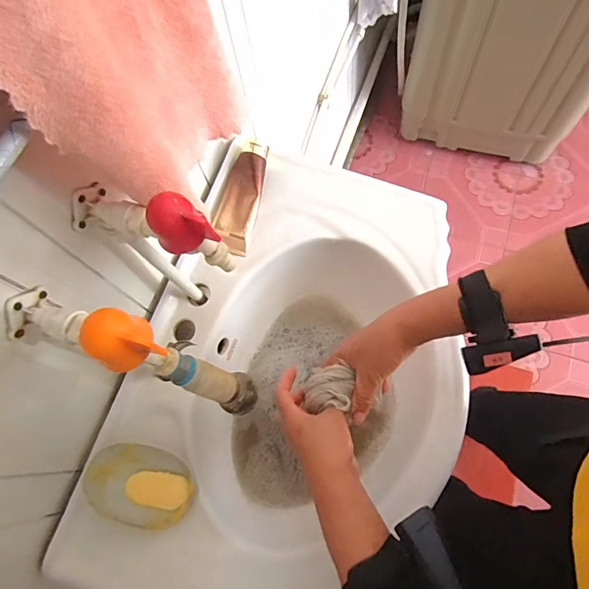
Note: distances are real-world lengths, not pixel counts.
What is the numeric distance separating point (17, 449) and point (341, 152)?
143.2 centimetres

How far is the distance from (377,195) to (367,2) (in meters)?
0.76

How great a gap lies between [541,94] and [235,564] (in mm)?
1441

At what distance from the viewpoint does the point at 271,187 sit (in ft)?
1.97

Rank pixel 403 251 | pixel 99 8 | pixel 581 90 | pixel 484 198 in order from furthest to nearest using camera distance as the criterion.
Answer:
pixel 484 198 → pixel 581 90 → pixel 403 251 → pixel 99 8

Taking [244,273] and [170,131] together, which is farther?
[244,273]

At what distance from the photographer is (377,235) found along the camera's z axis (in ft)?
1.91

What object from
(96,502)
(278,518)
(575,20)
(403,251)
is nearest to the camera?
(96,502)

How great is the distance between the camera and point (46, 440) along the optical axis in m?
0.42

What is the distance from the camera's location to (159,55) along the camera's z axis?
0.33m

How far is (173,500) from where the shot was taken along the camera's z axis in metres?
0.46

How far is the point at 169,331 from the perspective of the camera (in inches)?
21.31

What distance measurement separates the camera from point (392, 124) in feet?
5.24

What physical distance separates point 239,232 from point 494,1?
40.61 inches

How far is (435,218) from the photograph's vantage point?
0.60 metres

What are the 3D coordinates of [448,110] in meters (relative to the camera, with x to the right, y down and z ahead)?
(0.504, -0.603, 1.358)

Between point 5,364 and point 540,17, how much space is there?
4.563 feet

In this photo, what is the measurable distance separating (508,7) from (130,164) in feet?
4.02

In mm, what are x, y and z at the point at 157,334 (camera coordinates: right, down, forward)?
(-177, 52, 536)

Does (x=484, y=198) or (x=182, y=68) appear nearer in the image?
(x=182, y=68)

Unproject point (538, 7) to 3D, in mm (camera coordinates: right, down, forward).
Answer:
(624, -737, 1063)

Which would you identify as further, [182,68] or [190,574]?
[190,574]

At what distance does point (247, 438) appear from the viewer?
567mm
